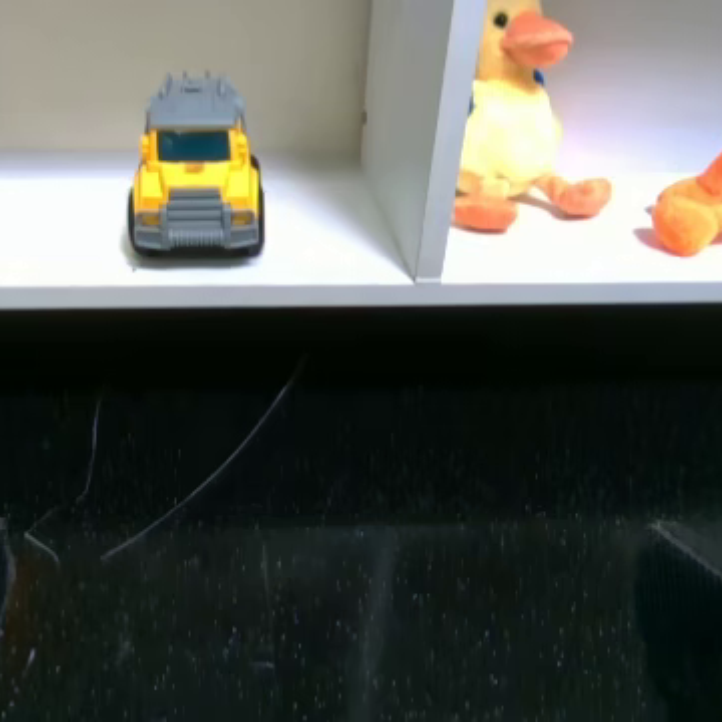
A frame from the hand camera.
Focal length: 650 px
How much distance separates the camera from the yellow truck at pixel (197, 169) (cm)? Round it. Approximately 28 cm.
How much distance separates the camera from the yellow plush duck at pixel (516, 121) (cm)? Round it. Approximately 34 cm.
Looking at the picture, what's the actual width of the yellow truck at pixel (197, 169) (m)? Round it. roughly 0.05 m
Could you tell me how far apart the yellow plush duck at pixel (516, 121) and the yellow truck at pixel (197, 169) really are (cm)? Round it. Roughly 17 cm in a straight line.
